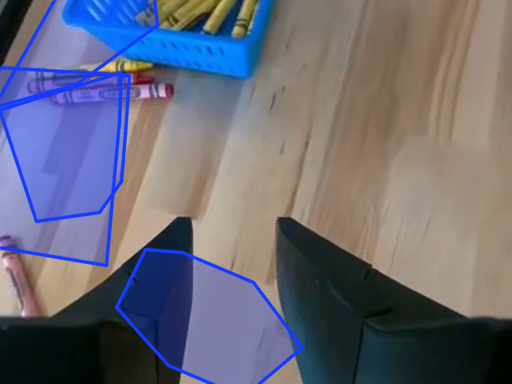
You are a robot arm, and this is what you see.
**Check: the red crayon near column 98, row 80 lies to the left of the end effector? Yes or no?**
Yes

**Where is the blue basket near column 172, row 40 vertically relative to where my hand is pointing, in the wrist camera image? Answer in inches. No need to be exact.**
up by 2

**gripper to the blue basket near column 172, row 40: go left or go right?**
left

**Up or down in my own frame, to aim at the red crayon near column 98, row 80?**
up

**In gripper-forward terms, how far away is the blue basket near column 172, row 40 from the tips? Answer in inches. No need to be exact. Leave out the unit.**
5

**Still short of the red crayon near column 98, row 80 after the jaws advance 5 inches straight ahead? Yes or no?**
Yes

